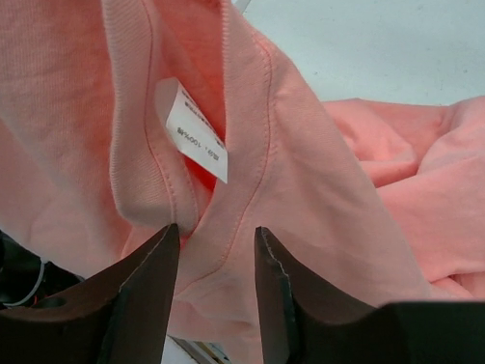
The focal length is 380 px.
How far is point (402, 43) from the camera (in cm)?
36.2
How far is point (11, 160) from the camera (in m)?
0.152
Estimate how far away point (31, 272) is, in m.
0.375
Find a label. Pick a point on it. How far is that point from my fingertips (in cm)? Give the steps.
Where the fingertips would meet: pixel (215, 237), depth ≈ 14.9 cm
Label: pixel (191, 131), depth ≈ 12.0 cm
Forward = object depth − fingertip depth = 12.0 − 14.9 = -2.9 cm
Right of the fingertips ≈ -0.7 cm
Down from the fingertips ≈ -3.7 cm
Distance = √(forward² + right² + down²) = √((-2.9)² + (-0.7)² + (-3.7)²) = 4.8 cm
